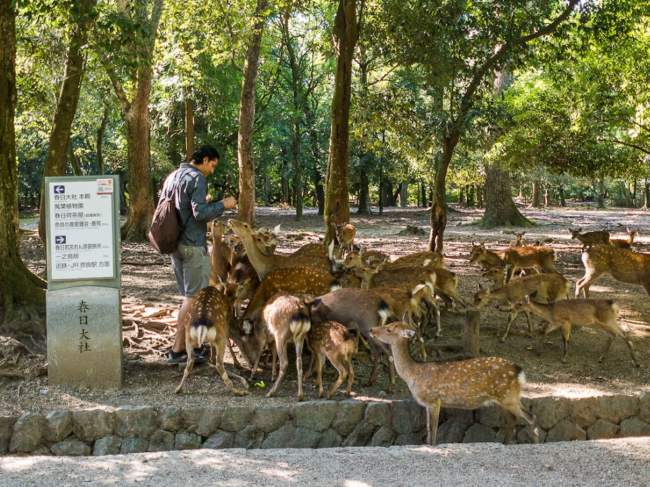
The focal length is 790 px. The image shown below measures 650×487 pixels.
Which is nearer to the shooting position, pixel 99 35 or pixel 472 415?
pixel 472 415

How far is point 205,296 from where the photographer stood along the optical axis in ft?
20.9

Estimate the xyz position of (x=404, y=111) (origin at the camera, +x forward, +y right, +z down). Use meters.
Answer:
(13.09, 1.32, -2.18)

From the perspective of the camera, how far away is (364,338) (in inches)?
280

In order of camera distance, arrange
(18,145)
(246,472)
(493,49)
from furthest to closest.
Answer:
(18,145), (493,49), (246,472)

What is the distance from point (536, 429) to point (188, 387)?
272 centimetres

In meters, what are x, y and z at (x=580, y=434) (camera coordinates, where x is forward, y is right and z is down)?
(6.23, 2.03, 1.51)

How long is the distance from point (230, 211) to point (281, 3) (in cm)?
1716

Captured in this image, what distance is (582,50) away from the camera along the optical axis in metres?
13.2

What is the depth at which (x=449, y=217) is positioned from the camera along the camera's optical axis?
30.7 meters

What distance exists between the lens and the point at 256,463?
5.02m

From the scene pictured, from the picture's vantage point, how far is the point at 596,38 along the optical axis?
41.4 feet

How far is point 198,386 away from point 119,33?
5.59m

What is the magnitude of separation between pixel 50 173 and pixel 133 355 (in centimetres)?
660

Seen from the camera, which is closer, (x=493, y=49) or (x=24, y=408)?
(x=24, y=408)

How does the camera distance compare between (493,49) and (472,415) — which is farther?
(493,49)

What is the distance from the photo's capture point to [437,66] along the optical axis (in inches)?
476

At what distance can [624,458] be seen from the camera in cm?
517

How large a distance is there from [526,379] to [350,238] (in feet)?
17.4

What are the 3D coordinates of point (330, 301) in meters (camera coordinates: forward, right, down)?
(6.67, 0.05, 0.49)

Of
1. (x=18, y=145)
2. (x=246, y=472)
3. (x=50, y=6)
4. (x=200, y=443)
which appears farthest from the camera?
(x=18, y=145)

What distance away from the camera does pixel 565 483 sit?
4.68 m

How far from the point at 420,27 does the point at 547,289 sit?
5430 mm
